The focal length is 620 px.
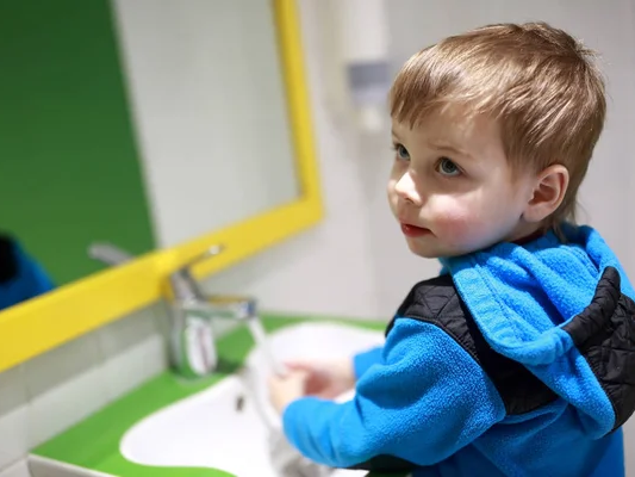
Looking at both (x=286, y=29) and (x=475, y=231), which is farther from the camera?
(x=286, y=29)

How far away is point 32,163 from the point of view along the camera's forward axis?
1124mm

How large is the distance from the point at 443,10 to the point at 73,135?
71 centimetres

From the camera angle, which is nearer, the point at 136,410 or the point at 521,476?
the point at 521,476

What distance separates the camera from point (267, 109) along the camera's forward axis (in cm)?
129

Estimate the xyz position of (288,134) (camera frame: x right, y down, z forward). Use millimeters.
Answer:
(-60, -217, 1302)

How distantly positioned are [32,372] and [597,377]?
2.29ft

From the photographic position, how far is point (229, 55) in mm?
1254

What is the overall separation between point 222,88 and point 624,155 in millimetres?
748

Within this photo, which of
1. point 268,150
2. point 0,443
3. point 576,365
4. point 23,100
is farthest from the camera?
point 268,150

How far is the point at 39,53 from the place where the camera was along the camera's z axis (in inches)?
44.2

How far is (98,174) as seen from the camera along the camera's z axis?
1.20 meters

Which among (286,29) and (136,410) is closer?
(136,410)

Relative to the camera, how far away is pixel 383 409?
2.14ft

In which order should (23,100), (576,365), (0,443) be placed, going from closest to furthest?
(576,365) → (0,443) → (23,100)

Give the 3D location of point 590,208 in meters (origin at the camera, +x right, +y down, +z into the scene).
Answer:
(0.44, -0.05, 1.01)

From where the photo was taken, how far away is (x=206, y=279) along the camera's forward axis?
1.12 meters

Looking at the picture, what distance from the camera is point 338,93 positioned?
4.34ft

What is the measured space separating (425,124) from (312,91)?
0.74 m

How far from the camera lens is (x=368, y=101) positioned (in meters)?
1.26

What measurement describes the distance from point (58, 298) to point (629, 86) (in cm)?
88

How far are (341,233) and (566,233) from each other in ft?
2.34

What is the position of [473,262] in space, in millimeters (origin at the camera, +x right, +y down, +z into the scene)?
(160, 25, 638)
